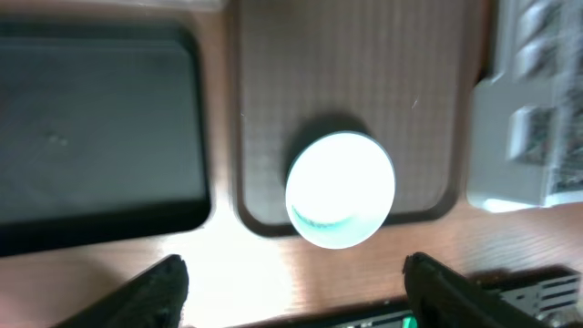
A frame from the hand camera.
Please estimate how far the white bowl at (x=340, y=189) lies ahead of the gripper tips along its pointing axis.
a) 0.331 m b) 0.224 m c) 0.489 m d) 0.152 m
b) 0.224 m
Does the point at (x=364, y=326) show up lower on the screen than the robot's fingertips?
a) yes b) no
a) yes
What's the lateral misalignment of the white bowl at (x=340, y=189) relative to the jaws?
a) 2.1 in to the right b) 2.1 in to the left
a) 2.1 in to the right
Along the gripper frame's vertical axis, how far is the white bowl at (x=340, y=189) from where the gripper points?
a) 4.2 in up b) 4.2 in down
b) 4.2 in down
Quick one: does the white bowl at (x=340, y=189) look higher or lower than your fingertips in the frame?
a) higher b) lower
a) higher
